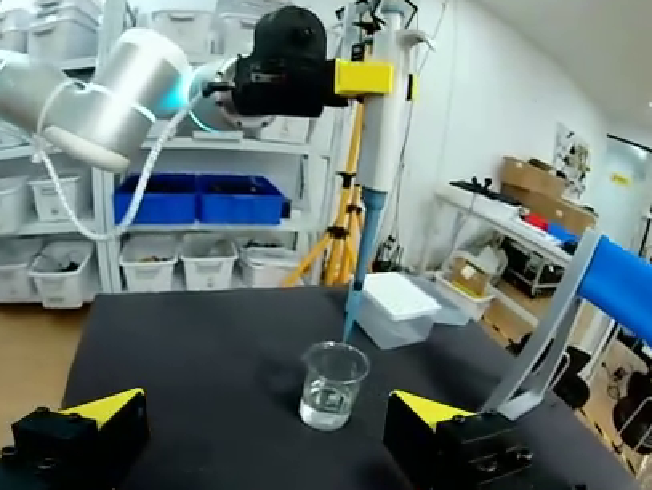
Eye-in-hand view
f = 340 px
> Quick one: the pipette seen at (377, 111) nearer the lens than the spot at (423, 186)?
yep
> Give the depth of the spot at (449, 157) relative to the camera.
274 centimeters
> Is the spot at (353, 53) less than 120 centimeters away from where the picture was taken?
nope
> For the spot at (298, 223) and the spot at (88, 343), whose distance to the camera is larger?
the spot at (298, 223)
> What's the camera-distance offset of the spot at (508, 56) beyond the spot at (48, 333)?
142 centimeters
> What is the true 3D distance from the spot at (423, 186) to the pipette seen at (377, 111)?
266 centimeters
